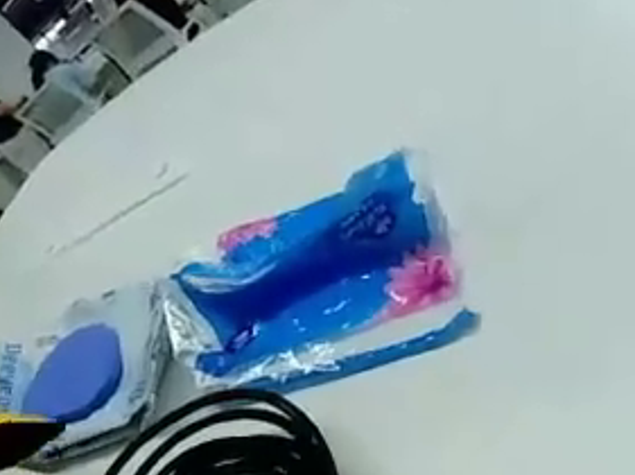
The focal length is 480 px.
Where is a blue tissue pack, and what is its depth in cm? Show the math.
Position in the image: (326, 290)
Edges: (178, 352), (448, 236)
Apparent size = √((448 − 178)² + (352 − 236)²) = 294 px
Actual size ≈ 13.5 cm
Depth = focal length × actual size / apparent size = 480 × 13.5 / 294 = 22.0 cm
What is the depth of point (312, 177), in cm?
28.8
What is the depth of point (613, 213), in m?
0.146
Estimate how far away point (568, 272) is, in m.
0.148
